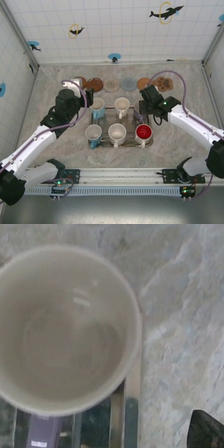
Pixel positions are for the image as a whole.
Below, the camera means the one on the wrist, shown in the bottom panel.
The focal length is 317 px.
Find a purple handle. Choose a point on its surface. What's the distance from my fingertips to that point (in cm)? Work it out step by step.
Where the fingertips would meet: pixel (87, 429), depth ≈ 9.5 cm
Purple handle: pixel (42, 443), depth ≈ 17.1 cm
Ahead = object depth − fingertip depth = 17.1 − 9.5 = 7.6 cm
Right of the fingertips ≈ -2.3 cm
Down from the fingertips ≈ 3.6 cm
Distance = √(ahead² + right² + down²) = √(7.6² + (-2.3)² + 3.6²) = 8.7 cm
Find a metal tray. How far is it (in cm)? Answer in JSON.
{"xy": [130, 443], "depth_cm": 22.8}
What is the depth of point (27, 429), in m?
0.24
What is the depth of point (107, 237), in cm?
26.0
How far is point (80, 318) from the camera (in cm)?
24.9
